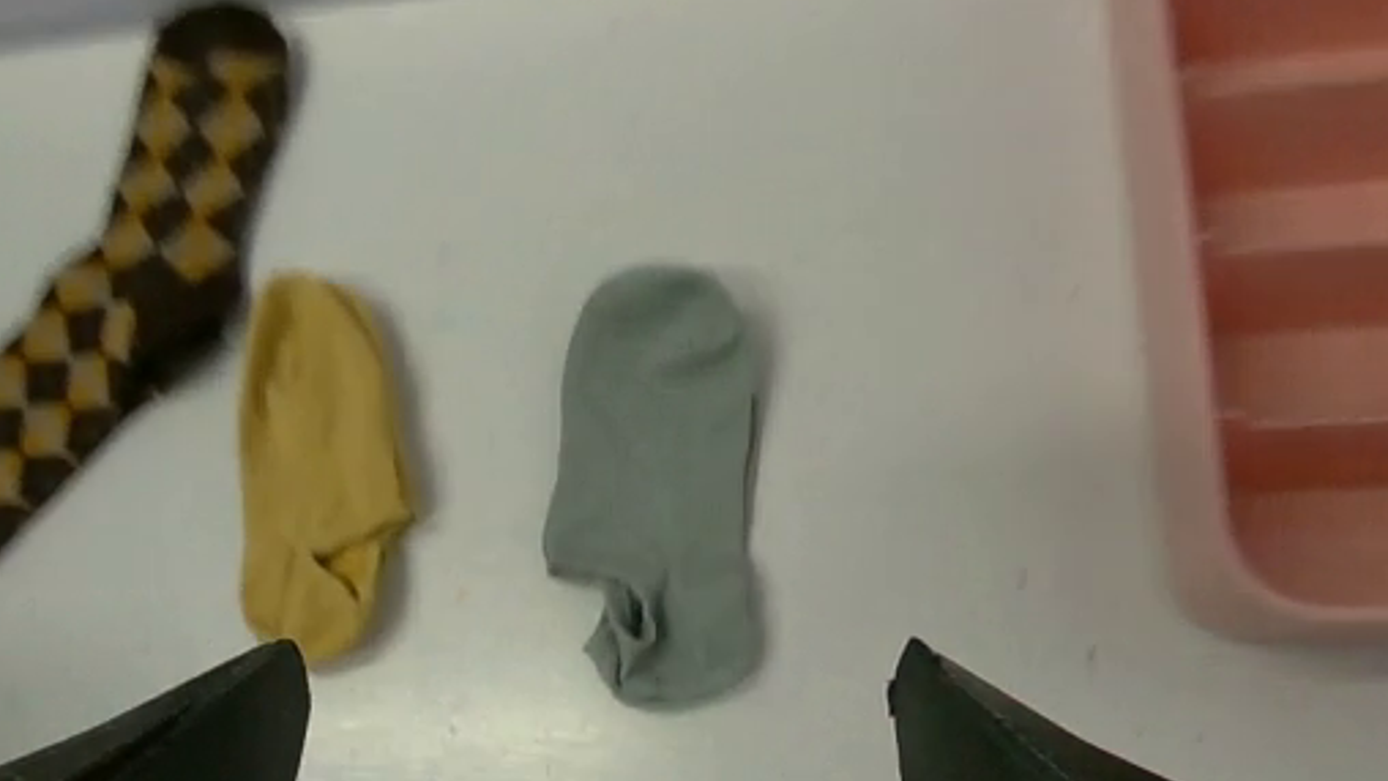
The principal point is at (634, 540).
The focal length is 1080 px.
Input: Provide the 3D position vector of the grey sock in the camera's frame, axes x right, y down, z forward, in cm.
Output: [0.5, -0.8, 41.6]
